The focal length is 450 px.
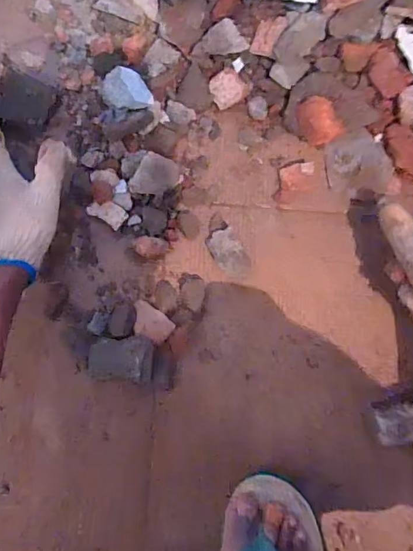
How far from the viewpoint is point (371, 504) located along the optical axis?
568mm

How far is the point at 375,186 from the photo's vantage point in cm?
57.6

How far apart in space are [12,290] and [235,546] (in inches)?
14.17

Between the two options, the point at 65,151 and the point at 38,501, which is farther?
the point at 38,501

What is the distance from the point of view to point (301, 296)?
580mm

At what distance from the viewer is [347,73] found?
55.6 cm

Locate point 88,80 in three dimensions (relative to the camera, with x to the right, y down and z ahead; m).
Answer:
(-0.146, -0.242, 0.520)

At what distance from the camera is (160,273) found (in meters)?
0.546

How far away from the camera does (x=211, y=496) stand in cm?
54.3

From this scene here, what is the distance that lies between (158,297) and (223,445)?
191mm

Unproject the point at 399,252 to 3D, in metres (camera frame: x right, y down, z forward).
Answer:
(0.204, -0.027, 0.492)

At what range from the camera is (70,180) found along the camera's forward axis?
519mm

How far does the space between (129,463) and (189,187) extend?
33.3 centimetres

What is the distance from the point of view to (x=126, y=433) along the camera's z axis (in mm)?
533

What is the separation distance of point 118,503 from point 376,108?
57.7 centimetres

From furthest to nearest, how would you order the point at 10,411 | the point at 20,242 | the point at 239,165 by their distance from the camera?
the point at 239,165 > the point at 10,411 > the point at 20,242

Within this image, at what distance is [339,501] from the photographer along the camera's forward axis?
0.563 m

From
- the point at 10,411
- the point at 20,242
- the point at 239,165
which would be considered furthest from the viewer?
the point at 239,165

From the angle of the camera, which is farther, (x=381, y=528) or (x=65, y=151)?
(x=381, y=528)

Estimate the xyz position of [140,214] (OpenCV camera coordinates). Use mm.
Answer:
(-80, -75, 527)

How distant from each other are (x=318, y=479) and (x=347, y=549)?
3.17 inches

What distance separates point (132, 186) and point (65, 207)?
8.9 cm

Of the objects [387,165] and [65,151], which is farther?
[387,165]
